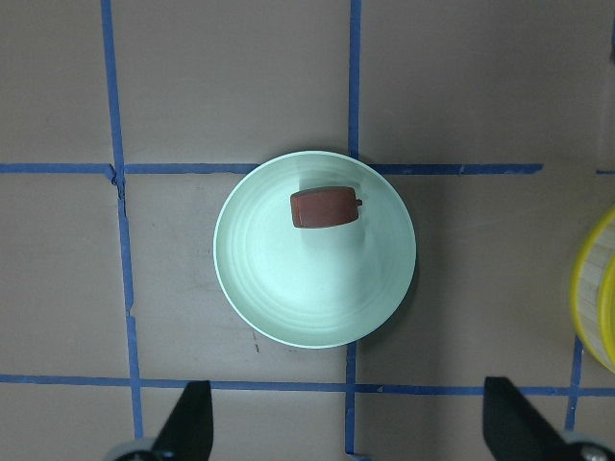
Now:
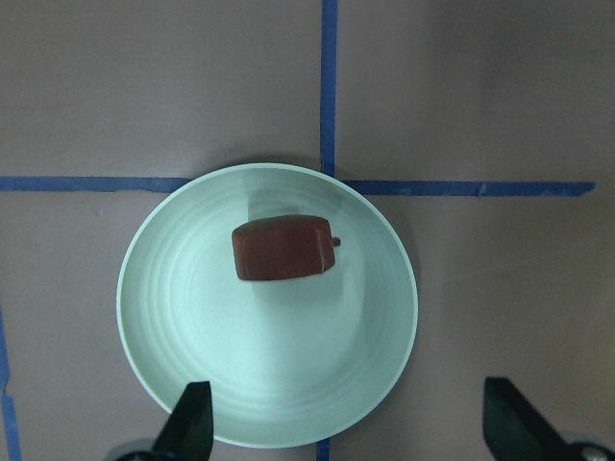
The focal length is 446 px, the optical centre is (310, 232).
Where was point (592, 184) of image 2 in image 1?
[541, 165]
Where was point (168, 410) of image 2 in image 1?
[249, 323]
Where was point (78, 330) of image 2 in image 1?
[182, 269]
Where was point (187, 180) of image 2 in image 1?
[258, 164]
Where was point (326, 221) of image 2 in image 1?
[352, 189]
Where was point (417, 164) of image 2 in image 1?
[415, 152]
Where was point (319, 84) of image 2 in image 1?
[347, 98]
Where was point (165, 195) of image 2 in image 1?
[244, 175]
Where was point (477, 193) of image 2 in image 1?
[457, 172]
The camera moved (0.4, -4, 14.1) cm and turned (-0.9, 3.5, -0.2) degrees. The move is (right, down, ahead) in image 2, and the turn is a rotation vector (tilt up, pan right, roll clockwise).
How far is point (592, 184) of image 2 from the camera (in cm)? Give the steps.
In image 1: (541, 165)
Lens distortion: small
Without the rotation = (541, 165) rotated by (0.9, -3.5, 0.2) degrees = (508, 161)
Shift in x = 508 - 592 = -84 px
Pixels from centre = 508 - 310 = 198 px
Depth = (focal length × move right - pixels from centre × move ahead) / shift = (446 × 0.4 - 198 × 14.1) / (-84) = (178.4 - 2791.8) / (-84) = -2613.4 / (-84) = 31.1 cm
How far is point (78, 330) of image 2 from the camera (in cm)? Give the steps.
In image 1: (182, 269)
Lens distortion: small
Without the rotation = (182, 269) rotated by (0.9, -3.5, 0.2) degrees = (152, 262)
Shift in x = 152 - 78 = 74 px
Pixels from centre = 152 - 310 = -158 px
Depth = (focal length × move right - pixels from centre × move ahead) / shift = (446 × 0.4 - (-158) × 14.1) / 74 = (178.4 - (-2227.8)) / 74 = 2406.2 / 74 = 32.5 cm
